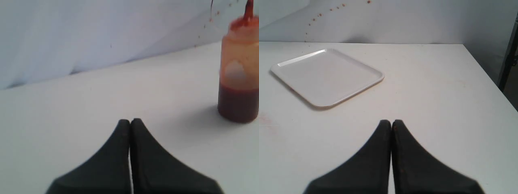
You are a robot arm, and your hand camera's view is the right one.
TCP advance needed to reach the tray at (x=325, y=76)	15.7 in
the tray at (x=325, y=76) horizontal offset from tool tip	left by 6.3 in
